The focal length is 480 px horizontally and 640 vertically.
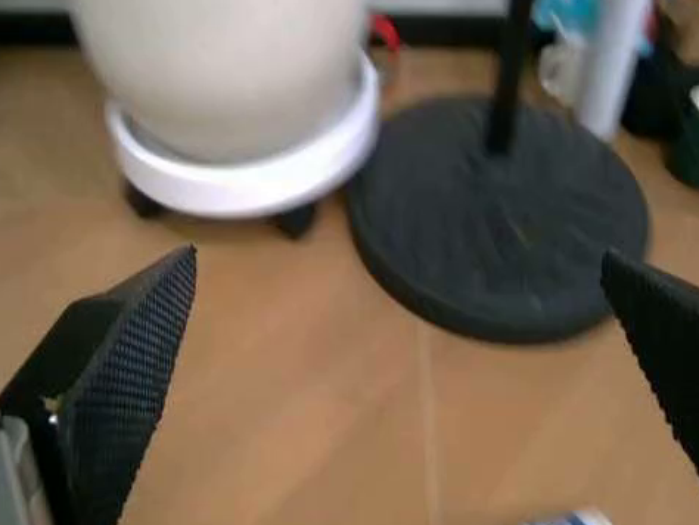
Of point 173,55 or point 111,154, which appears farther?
point 111,154

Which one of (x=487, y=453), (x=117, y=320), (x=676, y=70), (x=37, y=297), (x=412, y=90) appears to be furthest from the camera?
(x=412, y=90)

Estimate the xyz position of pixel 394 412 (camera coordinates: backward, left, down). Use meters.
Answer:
(-0.513, -0.048, 0.120)

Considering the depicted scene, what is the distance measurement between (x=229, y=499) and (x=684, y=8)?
0.831m

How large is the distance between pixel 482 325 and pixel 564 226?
158mm

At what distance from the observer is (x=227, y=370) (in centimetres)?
54.8

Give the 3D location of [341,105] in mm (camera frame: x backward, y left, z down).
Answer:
(-635, 11, -157)

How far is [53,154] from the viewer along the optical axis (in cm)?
81.9

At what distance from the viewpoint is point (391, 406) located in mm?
518

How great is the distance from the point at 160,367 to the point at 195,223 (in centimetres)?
64.1

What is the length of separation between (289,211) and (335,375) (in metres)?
0.199

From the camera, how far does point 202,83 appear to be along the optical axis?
525 millimetres

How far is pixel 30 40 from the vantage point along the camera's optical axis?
1070 millimetres

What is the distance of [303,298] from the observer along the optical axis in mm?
611

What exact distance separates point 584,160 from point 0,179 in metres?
0.922

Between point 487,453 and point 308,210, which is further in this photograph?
point 308,210

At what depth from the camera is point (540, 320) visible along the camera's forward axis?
1.788ft

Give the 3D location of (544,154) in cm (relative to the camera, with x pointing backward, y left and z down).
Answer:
(-69.0, -28.3, -11.8)

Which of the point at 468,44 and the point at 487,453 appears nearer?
the point at 487,453

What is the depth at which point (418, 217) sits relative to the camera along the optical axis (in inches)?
24.68

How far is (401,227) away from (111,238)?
1.369 feet

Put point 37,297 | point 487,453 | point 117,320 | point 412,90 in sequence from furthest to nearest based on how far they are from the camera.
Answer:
point 412,90 → point 37,297 → point 487,453 → point 117,320

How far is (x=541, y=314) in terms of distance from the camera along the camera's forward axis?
54.5 centimetres
